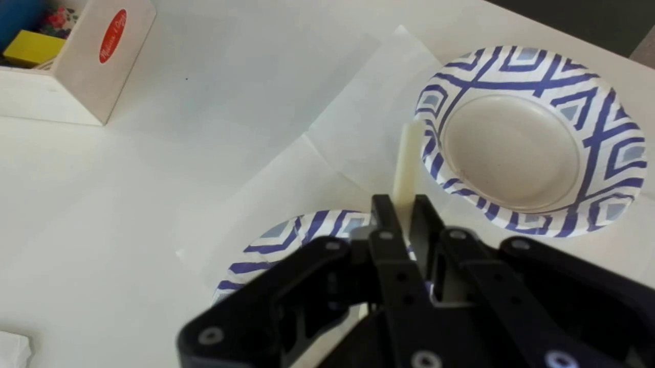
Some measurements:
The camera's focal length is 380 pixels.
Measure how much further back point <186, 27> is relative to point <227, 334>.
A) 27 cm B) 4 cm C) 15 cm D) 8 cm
A)
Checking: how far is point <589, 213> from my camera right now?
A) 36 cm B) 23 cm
B)
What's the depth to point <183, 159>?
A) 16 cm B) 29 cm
B)
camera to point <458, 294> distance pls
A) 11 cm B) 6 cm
A)
